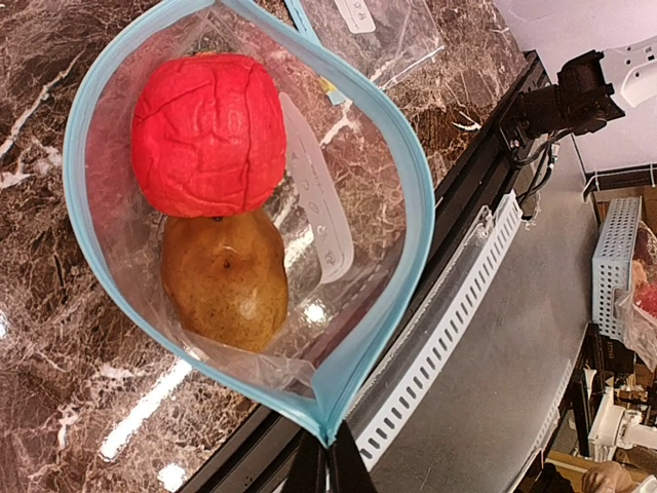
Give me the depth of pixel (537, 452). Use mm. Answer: 435 mm.
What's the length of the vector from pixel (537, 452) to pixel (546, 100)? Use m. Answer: 0.535 m.
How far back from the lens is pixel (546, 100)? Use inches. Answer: 14.0 in.
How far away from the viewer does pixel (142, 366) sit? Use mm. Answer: 175 mm.
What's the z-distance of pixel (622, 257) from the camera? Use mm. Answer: 472 mm.
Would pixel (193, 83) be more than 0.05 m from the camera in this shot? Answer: Yep.
